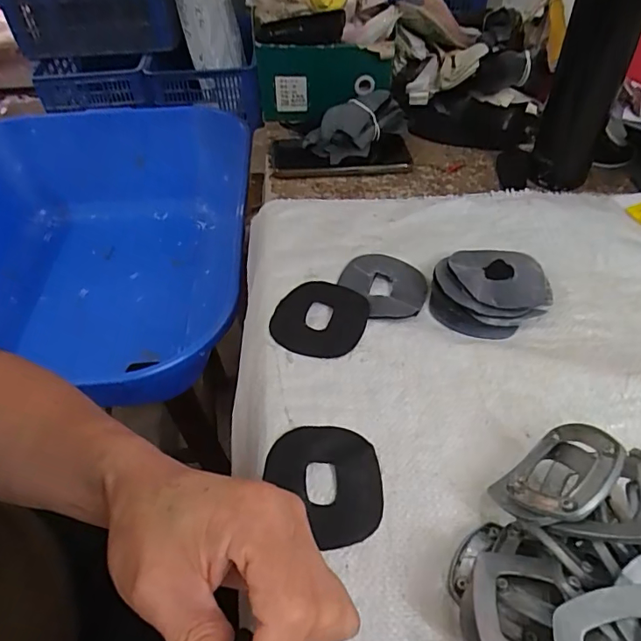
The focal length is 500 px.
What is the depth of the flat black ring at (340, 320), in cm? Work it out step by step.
Edge pixels: (269, 320), (367, 320)
Physical span ≈ 8.2 cm
Span in the image = 367 − 269 = 98 px
Distance = focal length × physical span / span in the image = 500 × 8.2 / 98 = 41.8 cm
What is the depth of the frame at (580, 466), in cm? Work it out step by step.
Edge pixels: (518, 518), (609, 434)
Physical span ≈ 7.2 cm
Span in the image = √((609 − 518)² + (518 − 434)²) = 124 px
Distance = focal length × physical span / span in the image = 500 × 7.2 / 124 = 29.0 cm
